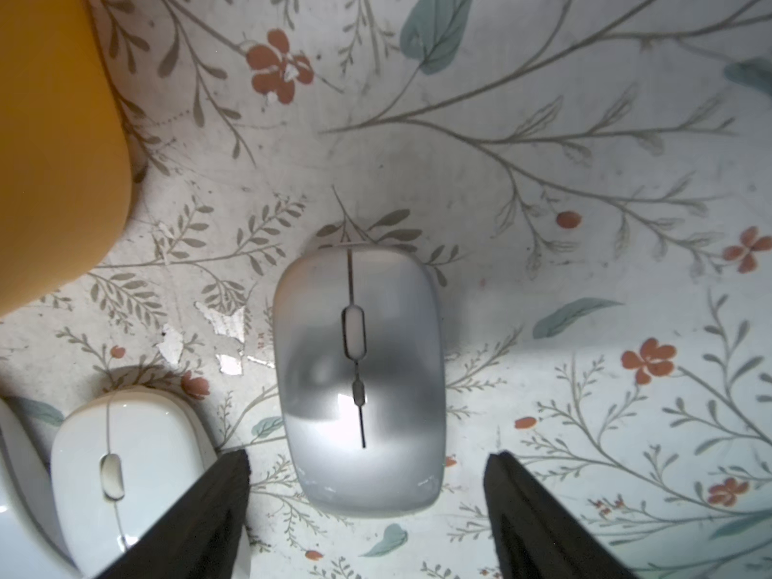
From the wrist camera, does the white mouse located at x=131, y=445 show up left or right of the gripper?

Hmm, left.

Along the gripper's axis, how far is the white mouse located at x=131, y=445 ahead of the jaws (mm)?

22 mm.

